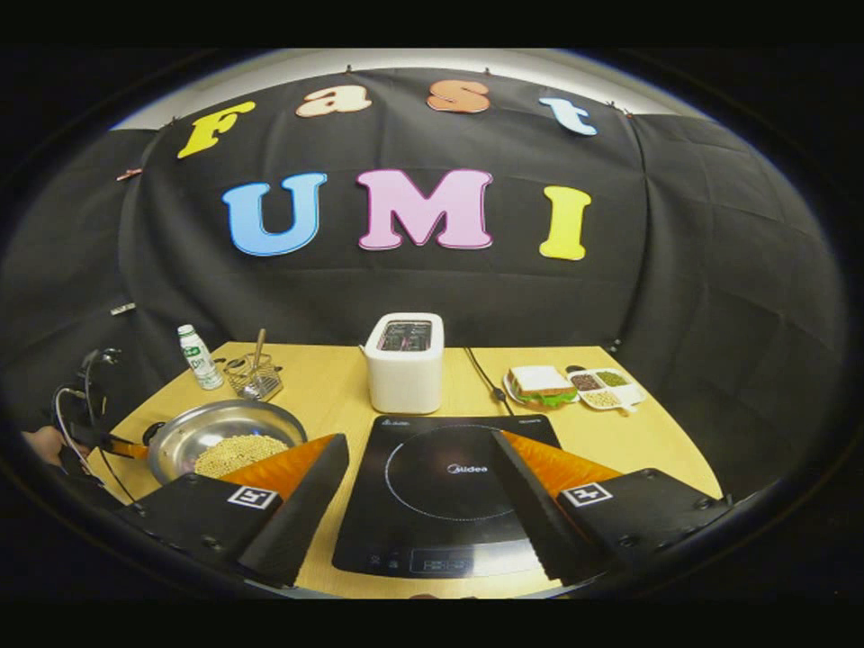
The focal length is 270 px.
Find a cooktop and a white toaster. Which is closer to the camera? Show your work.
Cooktop: pixel (430, 525), depth ~ 21.9 cm
White toaster: pixel (406, 340), depth ~ 47.1 cm
Comparison: 21.9 < 47.1
Answer: cooktop
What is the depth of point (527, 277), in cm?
69.9
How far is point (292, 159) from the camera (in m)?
0.512
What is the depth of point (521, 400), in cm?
45.0
